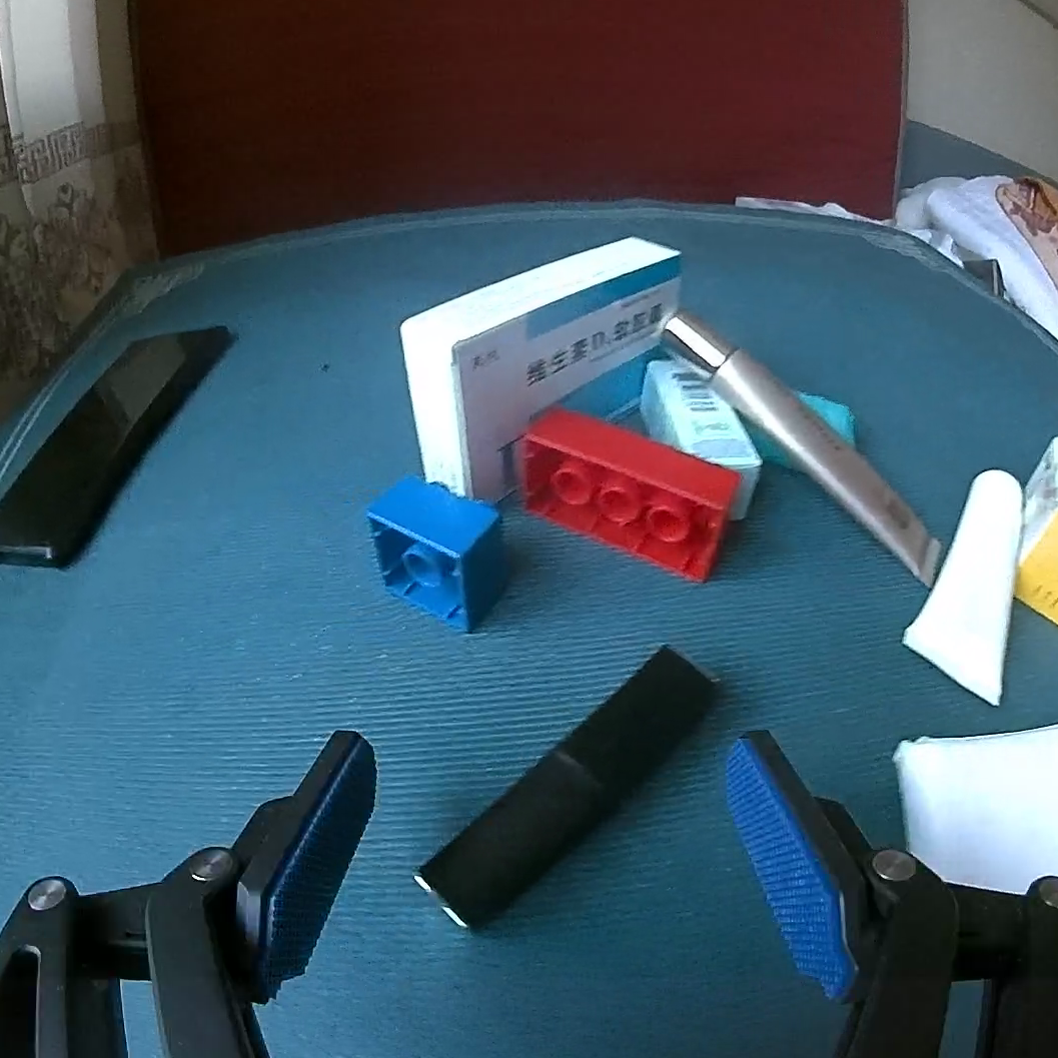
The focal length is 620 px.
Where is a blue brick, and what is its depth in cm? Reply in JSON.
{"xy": [442, 548], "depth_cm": 15.1}
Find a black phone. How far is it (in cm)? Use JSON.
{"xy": [47, 515], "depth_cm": 18.9}
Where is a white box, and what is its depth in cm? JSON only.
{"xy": [519, 344], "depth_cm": 16.7}
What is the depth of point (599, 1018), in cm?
10.6
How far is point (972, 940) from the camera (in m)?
0.06
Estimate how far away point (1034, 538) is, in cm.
16.5
